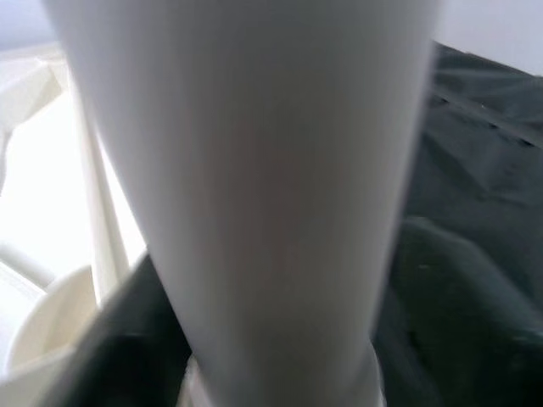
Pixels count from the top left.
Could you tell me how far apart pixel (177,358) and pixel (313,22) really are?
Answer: Around 2.3 inches, point to point.
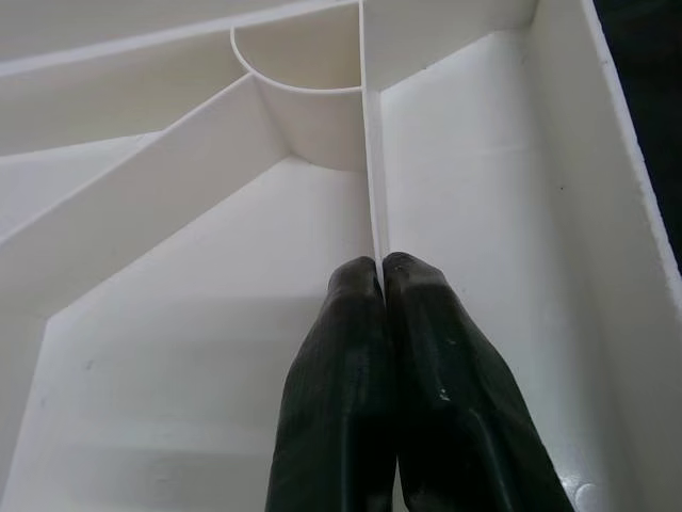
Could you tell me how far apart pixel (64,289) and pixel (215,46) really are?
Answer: Around 3.8 inches, point to point.
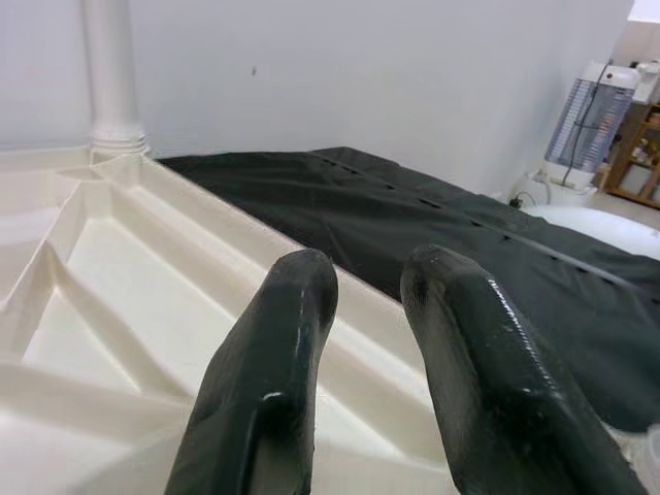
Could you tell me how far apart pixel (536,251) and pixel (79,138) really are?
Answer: Around 18.4 inches, point to point.
